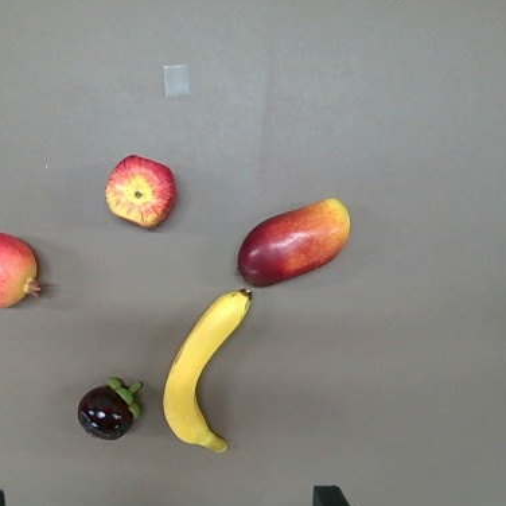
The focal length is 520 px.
If the gripper were lined up over the banana but meant to reach the mango-like fruit at (300, 240), which way should it shift in the image, right or left?
(A) right (B) left
=> (A) right
Imagine looking back at the camera from the far side of the scene. Would the mango-like fruit at (300, 240) be on your right or left compared to the banana?
(A) left (B) right
=> (A) left
If a printer prints this photo starting from its bottom edge, which of the banana or the mango-like fruit at (300, 240) gets printed first?
(A) the banana (B) the mango-like fruit
=> (A) the banana
Starting a slow downward pan at the top of the picture, which would a viewer see before the other: the mango-like fruit at (300, 240) or the banana?
(A) the banana (B) the mango-like fruit
=> (B) the mango-like fruit
